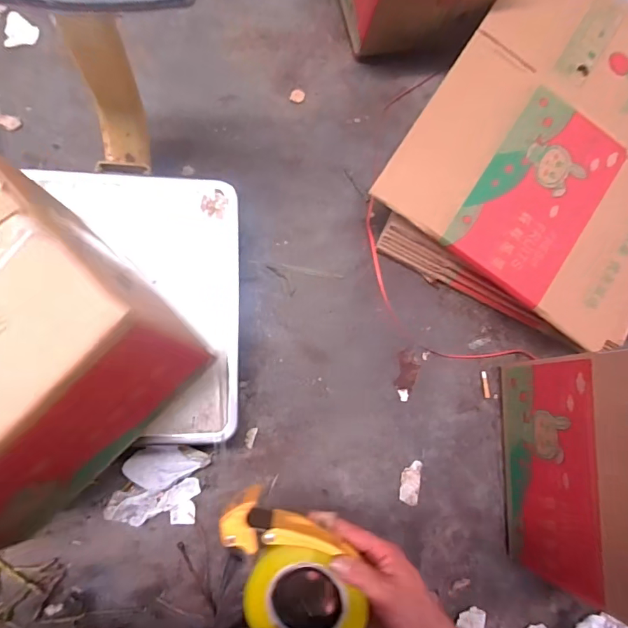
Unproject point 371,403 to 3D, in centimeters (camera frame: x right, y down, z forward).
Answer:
(9.0, 14.2, 67.5)

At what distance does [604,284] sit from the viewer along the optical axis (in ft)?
2.184

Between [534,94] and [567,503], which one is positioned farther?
[534,94]

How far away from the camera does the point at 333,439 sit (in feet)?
2.139

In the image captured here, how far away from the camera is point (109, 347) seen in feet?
0.975

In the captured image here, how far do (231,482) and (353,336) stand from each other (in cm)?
28.6

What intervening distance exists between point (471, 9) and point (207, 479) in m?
0.799

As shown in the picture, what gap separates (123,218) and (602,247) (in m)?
0.699

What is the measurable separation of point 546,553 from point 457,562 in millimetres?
137

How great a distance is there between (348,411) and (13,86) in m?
0.691

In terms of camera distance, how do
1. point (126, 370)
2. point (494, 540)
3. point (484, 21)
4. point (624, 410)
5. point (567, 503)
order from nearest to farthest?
point (126, 370), point (624, 410), point (567, 503), point (494, 540), point (484, 21)

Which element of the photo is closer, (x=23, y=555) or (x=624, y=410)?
(x=624, y=410)

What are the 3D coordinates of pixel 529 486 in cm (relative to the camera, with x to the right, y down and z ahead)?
(30.8, 24.9, 60.9)

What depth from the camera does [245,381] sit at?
0.647 m

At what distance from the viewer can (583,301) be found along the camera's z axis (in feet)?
2.233

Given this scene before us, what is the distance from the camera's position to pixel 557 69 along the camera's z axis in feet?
2.359

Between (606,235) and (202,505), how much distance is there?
2.417 feet

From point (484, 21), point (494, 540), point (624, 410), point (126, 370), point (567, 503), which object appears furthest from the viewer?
point (484, 21)

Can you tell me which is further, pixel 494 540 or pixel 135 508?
pixel 494 540

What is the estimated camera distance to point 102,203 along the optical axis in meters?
0.573

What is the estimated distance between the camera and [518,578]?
2.209 ft

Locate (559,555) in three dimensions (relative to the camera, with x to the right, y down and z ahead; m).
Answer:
(0.319, 0.314, 0.539)

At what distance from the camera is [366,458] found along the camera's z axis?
2.158ft
